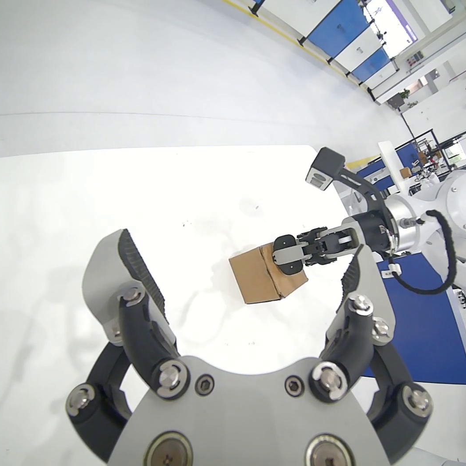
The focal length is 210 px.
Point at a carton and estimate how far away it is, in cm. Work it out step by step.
Pixel: (258, 278)
Opposite edges: (259, 246), (279, 299)
Size in the image = √((279 - 259)² + (299 - 246)²) = 57 px
True size ≈ 8.2 cm
Depth = focal length · true size / size in the image = 210 · 8.2 / 57 = 30.2 cm
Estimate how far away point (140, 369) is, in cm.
6.3
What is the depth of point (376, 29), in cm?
402.4
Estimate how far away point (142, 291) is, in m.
0.08
